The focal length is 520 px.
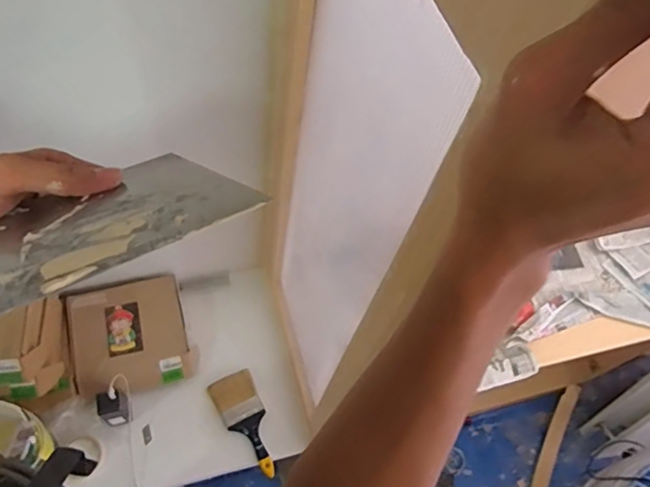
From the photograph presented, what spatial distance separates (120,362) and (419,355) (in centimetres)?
116.3

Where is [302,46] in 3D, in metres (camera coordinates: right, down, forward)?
(-0.035, -0.295, 0.783)

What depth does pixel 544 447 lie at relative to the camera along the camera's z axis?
7.206 ft

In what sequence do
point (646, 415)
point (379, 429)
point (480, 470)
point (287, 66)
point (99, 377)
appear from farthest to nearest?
point (480, 470)
point (646, 415)
point (99, 377)
point (287, 66)
point (379, 429)

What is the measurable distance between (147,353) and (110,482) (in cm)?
29.6

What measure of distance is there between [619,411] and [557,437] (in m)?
0.315

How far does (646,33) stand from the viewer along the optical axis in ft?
0.531

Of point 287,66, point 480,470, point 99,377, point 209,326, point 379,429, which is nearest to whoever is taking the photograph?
point 379,429

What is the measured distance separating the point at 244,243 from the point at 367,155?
2.131 feet

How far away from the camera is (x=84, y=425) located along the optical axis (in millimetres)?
1188

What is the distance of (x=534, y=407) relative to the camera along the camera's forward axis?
7.318ft

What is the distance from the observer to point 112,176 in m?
0.307

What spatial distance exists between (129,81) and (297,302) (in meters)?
0.681

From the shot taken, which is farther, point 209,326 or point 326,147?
point 209,326

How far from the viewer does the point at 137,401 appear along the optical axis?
1.248 m

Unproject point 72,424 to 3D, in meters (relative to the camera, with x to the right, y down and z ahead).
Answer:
(-0.581, 0.416, 1.175)

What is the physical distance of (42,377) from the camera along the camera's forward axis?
3.579 ft

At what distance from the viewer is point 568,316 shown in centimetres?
147.7

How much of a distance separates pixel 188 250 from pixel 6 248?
1127mm

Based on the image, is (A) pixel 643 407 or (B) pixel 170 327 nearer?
(B) pixel 170 327

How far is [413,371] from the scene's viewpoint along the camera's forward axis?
9.79 inches

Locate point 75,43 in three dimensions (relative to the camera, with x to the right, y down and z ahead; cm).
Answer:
(-38.9, -31.2, 79.7)
